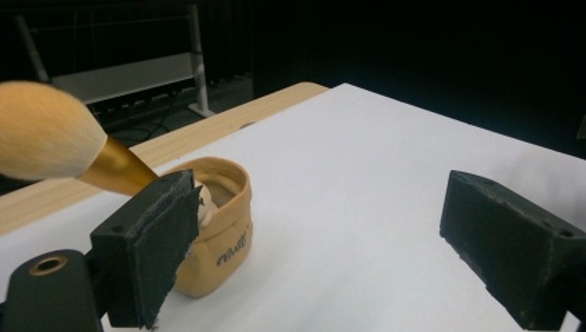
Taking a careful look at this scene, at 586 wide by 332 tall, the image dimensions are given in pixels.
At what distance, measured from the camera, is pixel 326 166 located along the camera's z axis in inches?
15.13

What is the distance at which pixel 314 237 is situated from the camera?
0.290 metres

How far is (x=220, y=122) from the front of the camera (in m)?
0.507

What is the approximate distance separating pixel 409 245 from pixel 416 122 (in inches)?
10.84

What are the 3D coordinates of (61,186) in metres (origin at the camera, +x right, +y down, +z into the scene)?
(-0.279, 0.024, 0.358)

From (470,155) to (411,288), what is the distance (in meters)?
0.263

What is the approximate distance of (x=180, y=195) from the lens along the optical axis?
8.4 centimetres

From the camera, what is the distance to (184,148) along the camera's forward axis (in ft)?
1.435

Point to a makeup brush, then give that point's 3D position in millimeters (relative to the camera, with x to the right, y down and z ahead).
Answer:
(62,145), at (-115, -10, 149)

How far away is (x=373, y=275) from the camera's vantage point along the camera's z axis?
0.259m

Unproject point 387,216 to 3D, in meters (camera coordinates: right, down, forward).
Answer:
(0.101, 0.054, 0.320)

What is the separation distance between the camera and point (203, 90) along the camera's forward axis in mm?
1828

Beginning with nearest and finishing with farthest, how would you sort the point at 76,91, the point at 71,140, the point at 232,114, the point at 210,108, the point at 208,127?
the point at 71,140 < the point at 208,127 < the point at 232,114 < the point at 76,91 < the point at 210,108

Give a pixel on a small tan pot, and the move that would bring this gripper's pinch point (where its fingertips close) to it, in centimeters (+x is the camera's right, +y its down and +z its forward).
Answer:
(221,231), offset (-6.0, 3.9, 9.8)

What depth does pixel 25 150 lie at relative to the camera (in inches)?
5.47

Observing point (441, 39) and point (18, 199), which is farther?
point (441, 39)

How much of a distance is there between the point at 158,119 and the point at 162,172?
1726 millimetres

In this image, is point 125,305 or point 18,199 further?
point 18,199

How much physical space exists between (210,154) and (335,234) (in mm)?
195
